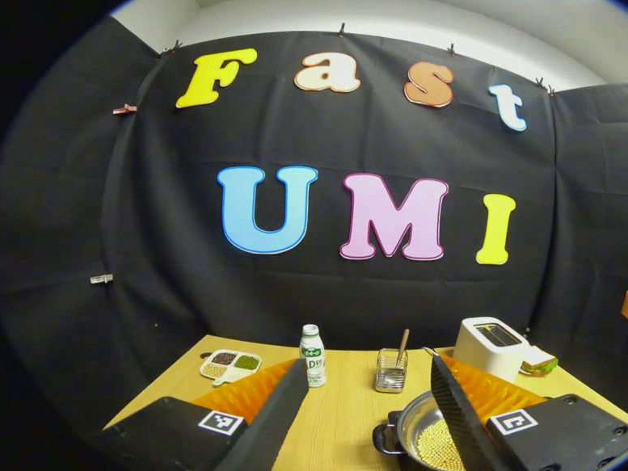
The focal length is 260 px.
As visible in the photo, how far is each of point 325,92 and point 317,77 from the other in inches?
3.30

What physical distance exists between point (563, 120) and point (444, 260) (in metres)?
1.01

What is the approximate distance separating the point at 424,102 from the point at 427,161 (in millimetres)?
272

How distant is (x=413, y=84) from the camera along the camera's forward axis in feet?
2.51

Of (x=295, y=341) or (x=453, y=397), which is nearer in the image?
(x=453, y=397)

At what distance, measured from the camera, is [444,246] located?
79.3 cm

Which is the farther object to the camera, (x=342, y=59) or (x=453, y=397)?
(x=342, y=59)

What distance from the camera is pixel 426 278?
80.5cm

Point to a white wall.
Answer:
[378,16]

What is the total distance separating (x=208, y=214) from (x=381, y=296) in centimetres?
66.2

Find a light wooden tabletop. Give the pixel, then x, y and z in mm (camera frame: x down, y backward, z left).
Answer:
(337, 432), at (456, -385, -18)

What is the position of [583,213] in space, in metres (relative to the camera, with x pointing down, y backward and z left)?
(-0.116, -0.597, -1.044)

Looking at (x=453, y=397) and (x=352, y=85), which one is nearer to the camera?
(x=453, y=397)

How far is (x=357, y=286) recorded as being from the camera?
82.4cm

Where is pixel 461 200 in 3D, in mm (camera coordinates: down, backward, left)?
(-143, -779, -503)

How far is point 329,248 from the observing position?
0.82 metres

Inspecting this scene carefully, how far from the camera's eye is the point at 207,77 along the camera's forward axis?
2.638 feet

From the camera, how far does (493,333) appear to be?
482mm

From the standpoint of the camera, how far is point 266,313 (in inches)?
33.09
